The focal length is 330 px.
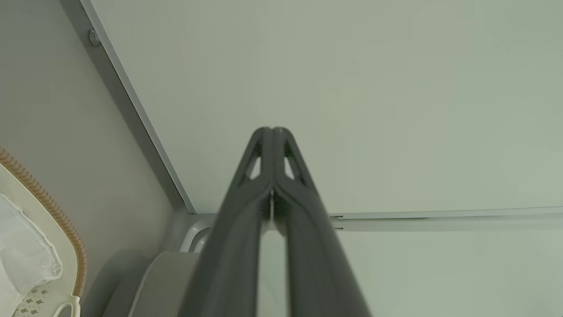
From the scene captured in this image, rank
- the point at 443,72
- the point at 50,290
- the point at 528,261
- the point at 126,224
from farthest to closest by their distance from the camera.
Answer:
1. the point at 528,261
2. the point at 126,224
3. the point at 443,72
4. the point at 50,290

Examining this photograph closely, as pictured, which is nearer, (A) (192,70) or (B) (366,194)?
(A) (192,70)

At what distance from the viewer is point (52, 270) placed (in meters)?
0.43

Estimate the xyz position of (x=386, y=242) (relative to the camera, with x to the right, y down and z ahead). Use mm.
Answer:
(277, 221, 904)

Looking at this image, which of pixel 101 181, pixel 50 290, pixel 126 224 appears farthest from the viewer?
pixel 126 224

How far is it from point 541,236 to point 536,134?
0.32 m

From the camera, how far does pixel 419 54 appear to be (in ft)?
1.80

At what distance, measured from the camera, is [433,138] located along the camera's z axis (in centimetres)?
66.5

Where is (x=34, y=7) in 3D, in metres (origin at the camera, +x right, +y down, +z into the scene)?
(-0.424, -0.257, 0.498)

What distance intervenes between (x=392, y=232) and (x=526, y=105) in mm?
428

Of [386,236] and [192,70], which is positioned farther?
[386,236]

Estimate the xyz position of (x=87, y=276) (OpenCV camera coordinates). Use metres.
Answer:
(-0.368, 0.225, 0.618)

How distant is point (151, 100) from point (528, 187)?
32.54 inches

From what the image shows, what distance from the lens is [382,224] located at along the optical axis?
86.7 cm

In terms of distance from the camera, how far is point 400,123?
64.9cm

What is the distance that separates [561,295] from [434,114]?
0.74 metres

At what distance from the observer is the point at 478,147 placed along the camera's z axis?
26.15 inches

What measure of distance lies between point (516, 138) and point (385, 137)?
9.53 inches

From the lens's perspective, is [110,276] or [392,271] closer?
[110,276]

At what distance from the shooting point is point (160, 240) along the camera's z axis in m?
0.87

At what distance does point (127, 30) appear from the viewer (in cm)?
56.2

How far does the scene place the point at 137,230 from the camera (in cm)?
77.5

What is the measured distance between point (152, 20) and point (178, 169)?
370 mm
